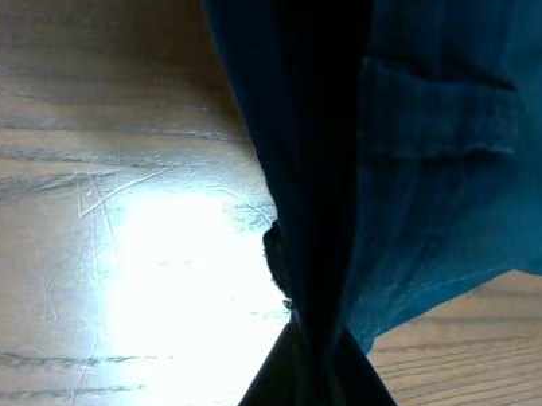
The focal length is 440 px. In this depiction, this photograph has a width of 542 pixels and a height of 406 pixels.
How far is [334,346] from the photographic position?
0.080 metres

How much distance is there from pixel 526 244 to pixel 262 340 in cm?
12.2

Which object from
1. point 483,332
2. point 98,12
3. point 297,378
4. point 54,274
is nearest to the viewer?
point 297,378

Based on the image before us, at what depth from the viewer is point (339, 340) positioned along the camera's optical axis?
8.1cm

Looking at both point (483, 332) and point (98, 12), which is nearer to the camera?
point (98, 12)

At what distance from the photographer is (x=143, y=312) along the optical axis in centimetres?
16.7

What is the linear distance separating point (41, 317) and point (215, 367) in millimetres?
66

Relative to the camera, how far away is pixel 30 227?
0.151 meters

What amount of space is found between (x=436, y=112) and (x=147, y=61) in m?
0.104

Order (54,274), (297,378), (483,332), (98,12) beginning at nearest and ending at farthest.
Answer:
(297,378) < (98,12) < (54,274) < (483,332)

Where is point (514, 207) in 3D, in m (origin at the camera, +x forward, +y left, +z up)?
(0.176, -0.103, -0.002)

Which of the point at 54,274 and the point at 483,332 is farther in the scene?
the point at 483,332

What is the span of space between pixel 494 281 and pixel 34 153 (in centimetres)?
18.8

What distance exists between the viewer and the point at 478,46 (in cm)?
15.4

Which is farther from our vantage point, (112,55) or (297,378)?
(112,55)

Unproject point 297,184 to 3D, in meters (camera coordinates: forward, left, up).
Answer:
(0.160, -0.010, 0.007)

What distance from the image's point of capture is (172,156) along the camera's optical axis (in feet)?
0.493

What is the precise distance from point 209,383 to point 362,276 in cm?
7.6

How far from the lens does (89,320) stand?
6.49 inches

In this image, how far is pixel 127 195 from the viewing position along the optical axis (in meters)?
0.152

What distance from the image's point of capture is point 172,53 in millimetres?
140

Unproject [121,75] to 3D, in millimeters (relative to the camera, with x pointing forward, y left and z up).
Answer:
(140, 46, 40)

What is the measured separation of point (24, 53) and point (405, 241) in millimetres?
144
